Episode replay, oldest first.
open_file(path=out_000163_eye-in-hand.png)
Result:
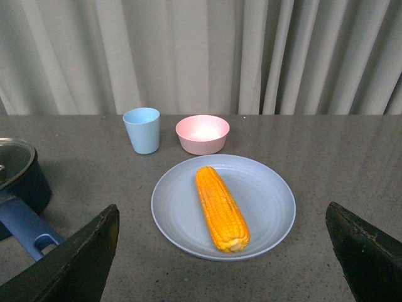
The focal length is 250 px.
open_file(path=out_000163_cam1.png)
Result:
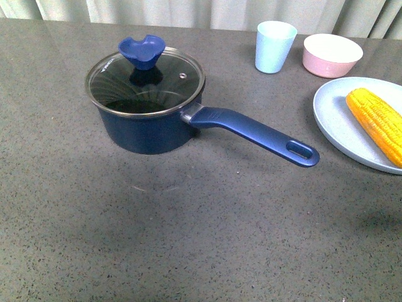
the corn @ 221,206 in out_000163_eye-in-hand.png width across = 2 in
